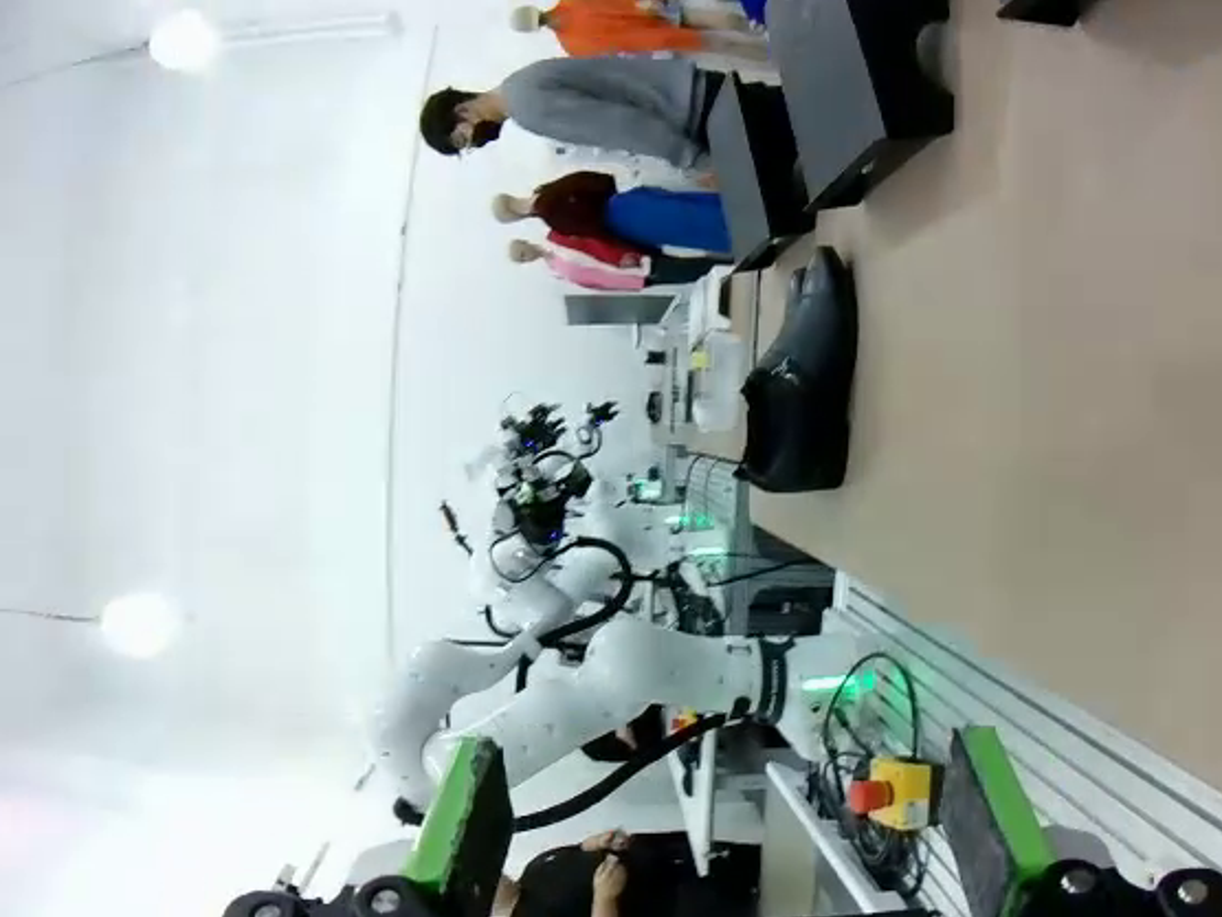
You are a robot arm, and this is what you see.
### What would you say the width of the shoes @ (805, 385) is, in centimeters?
10.3 centimeters.

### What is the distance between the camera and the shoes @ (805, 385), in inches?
31.7 inches.

